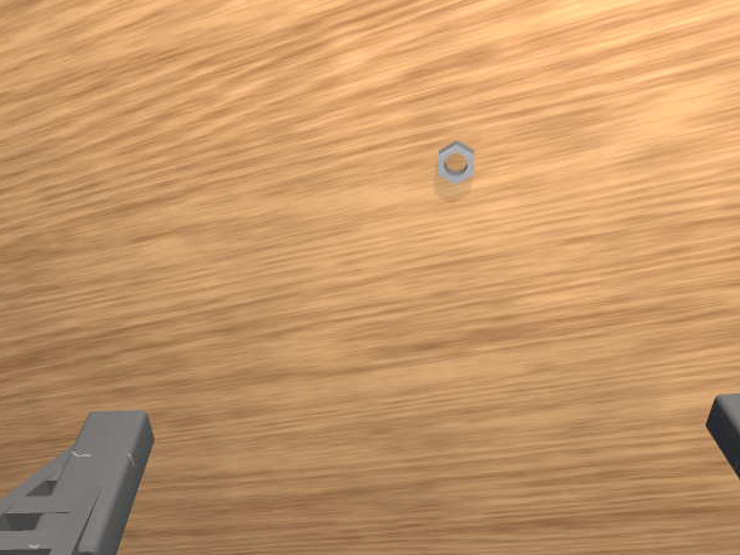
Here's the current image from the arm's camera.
Input: Need the farther of the spot at <168, 487> and the spot at <686, 215> from the camera.
Output: the spot at <168, 487>
Input: Need the farther of the spot at <63, 358> and the spot at <272, 165> from the camera.
Output: the spot at <63, 358>
Input: Need the farther of the spot at <117, 233> and the nut @ <450, 173> from the camera.
Output: the spot at <117, 233>
